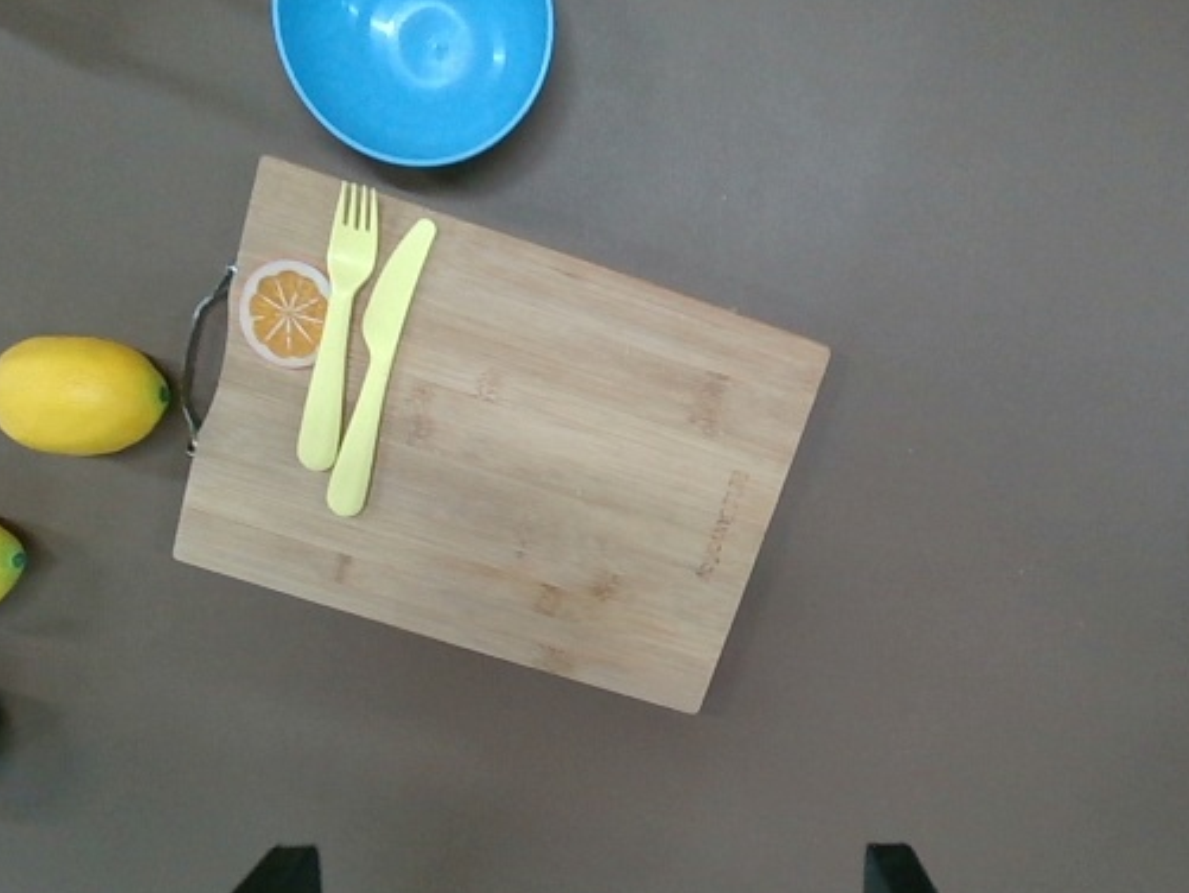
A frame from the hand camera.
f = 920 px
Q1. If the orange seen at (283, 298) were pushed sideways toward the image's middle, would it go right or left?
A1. right

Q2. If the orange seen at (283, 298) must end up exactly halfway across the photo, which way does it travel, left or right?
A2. right

